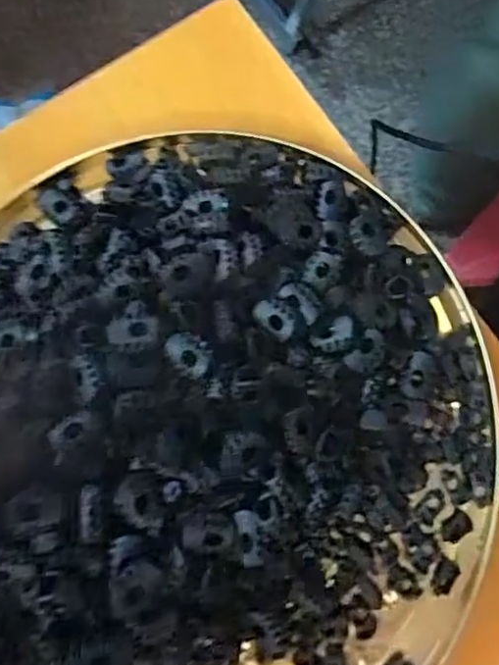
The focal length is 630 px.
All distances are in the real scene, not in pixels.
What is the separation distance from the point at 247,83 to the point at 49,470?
0.724ft

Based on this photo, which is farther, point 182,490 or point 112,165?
point 112,165

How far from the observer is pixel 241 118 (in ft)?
1.167

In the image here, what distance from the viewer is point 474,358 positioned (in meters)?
0.318

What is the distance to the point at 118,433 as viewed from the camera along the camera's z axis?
0.302 m

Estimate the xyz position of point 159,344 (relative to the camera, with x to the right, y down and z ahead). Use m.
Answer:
(-0.037, 0.001, 0.294)

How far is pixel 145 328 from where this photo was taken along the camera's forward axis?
0.293m

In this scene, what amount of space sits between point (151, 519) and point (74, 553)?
3.2 centimetres

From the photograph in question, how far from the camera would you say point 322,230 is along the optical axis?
306 millimetres

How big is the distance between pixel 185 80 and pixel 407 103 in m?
0.589

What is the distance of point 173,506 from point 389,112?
70.3 cm

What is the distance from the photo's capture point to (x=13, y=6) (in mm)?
1046

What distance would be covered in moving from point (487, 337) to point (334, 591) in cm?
13.5

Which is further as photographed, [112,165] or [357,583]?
[112,165]

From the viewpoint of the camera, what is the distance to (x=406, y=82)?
85.6 cm

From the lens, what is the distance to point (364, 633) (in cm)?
31.7

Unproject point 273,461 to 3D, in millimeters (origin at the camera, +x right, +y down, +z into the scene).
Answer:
(13, 52, 307)

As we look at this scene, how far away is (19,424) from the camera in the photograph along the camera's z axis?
30.2cm

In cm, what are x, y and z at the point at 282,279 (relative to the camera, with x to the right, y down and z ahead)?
(1.7, -2.8, 30.3)

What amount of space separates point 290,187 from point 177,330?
9.1 cm
